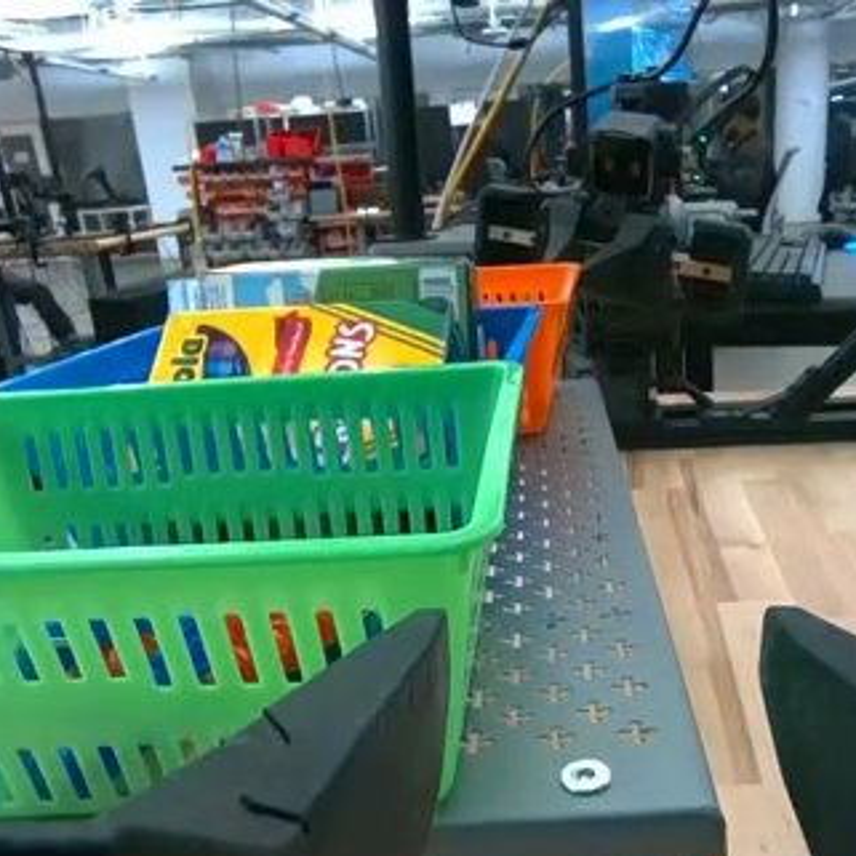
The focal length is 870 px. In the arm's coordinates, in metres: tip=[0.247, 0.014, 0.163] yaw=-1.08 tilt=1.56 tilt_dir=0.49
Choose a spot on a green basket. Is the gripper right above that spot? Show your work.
Green basket: pixel (1, 604)
Going straight down, the gripper lands: below the picture
Error right in the picture ≈ -0.093 m
Error up in the picture ≈ 0.023 m
Picture right, in the arm's axes = (cos(yaw), sin(yaw)) = (cos(-1.08), sin(-1.08)) = (0.471, -0.882)
Picture up, in the arm's axes = (-sin(yaw), cos(yaw)) = (0.882, 0.471)
Move = error right × picture right + error up × picture up = -0.093 × (0.471, -0.882) + 0.023 × (0.882, 0.471) = (-0.024, 0.093) m
Goal = tip + move = (0.247, 0.014) + (-0.024, 0.093) = (0.223, 0.107) m
Distance to move = √((-0.024)² + 0.093²) = 0.096 m
Lined up (within 0.02 m)? 0.096 ≥ 0.02, so no
